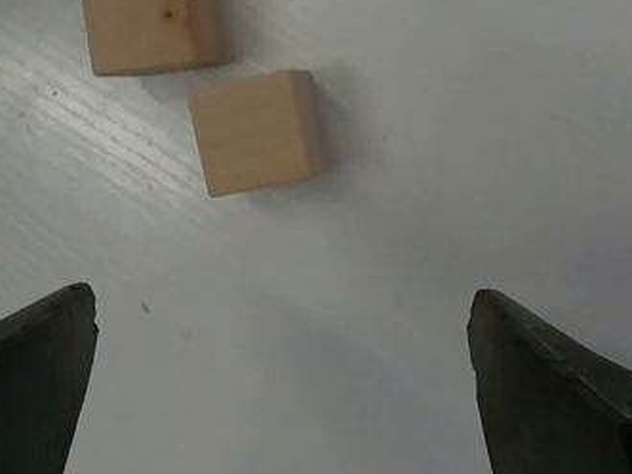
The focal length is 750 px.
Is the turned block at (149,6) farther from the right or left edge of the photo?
Right.
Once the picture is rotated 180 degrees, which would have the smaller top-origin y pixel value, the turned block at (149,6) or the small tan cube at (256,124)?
The small tan cube.
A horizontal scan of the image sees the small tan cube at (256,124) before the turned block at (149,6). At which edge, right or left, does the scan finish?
Left.
